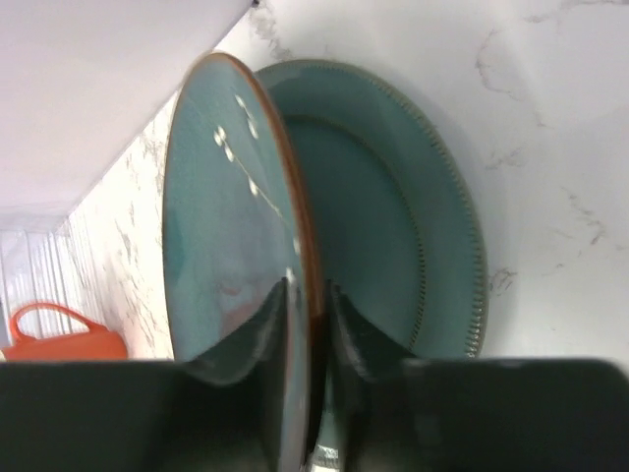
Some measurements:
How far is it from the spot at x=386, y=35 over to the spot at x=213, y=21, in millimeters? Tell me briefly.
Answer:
~125mm
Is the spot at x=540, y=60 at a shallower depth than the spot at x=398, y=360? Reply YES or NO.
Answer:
NO
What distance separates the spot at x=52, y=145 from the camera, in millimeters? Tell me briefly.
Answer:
About 329mm.
